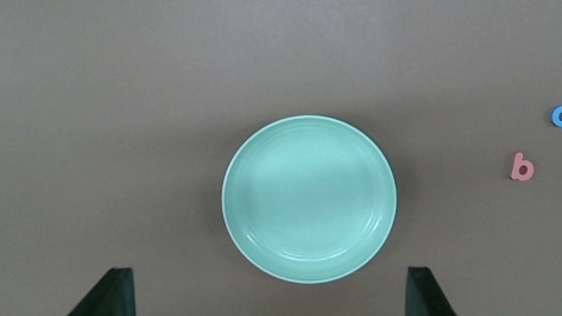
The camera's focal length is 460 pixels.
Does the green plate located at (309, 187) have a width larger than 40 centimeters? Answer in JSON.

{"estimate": false}

